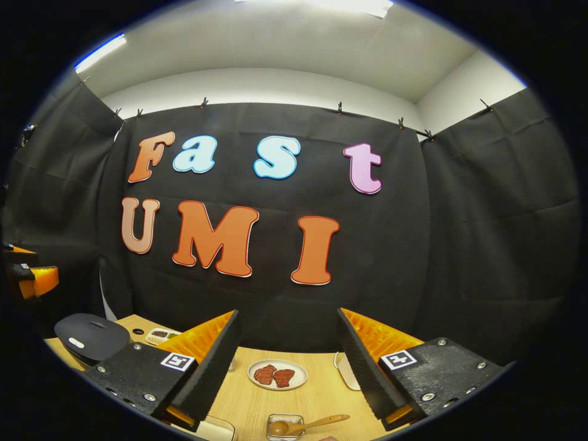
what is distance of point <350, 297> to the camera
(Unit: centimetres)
74.0 cm
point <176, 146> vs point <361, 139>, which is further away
Point <361, 139>
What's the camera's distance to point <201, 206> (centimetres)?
74.4 cm
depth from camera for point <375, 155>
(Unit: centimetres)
87.0 cm
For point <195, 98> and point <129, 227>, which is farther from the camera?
Point <195, 98>
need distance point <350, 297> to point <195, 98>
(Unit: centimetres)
217.5 cm
